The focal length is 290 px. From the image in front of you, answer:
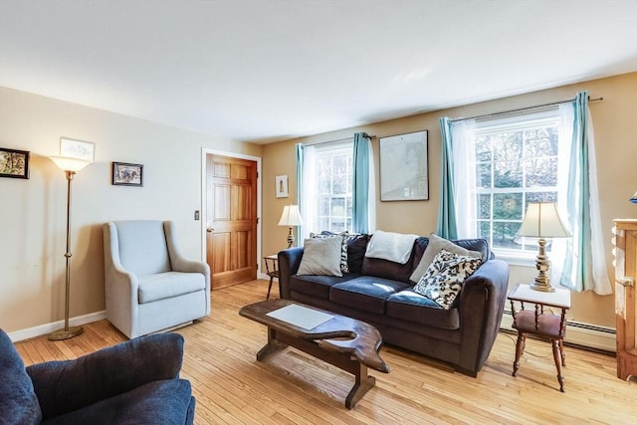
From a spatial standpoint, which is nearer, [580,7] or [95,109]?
[580,7]

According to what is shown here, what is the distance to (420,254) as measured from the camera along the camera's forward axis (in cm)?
287

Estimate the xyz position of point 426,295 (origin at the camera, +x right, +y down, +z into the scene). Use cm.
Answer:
(85, 65, 229)

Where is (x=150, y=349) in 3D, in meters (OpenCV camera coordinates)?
(-0.66, 0.54, 1.15)

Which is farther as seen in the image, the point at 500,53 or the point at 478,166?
the point at 478,166

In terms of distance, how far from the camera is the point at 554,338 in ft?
6.21

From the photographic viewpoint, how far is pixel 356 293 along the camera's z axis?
2545 millimetres

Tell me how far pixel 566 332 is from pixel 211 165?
14.4ft

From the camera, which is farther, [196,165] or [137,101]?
[196,165]

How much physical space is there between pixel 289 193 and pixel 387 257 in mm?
2033

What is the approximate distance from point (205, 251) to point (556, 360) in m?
3.84

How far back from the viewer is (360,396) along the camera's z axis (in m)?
1.81

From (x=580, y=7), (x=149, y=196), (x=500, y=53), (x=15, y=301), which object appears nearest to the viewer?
(x=580, y=7)

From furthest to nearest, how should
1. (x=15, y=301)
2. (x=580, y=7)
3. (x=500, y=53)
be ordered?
(x=15, y=301) → (x=500, y=53) → (x=580, y=7)

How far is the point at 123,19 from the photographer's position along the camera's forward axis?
1664mm

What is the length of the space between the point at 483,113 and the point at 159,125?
3679 millimetres

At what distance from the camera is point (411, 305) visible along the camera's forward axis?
2232mm

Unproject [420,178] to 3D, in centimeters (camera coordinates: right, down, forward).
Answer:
(115, -38, 326)

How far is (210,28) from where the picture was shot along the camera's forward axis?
175cm

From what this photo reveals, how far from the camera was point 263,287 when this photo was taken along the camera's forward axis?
4.31 m

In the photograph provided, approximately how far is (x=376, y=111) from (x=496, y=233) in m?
1.79

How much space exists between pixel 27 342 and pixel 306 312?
2.58m

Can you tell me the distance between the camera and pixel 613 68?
225cm
